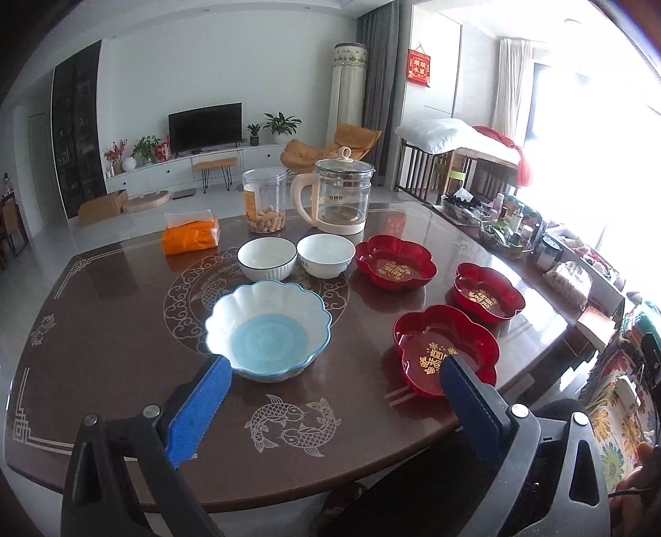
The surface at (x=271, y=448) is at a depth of 9.7 inches.
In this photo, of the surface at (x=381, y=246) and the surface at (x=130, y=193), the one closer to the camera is the surface at (x=381, y=246).
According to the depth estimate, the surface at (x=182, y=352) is 13.2 inches from the camera.
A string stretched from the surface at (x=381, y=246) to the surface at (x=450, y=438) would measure 16.9 inches.
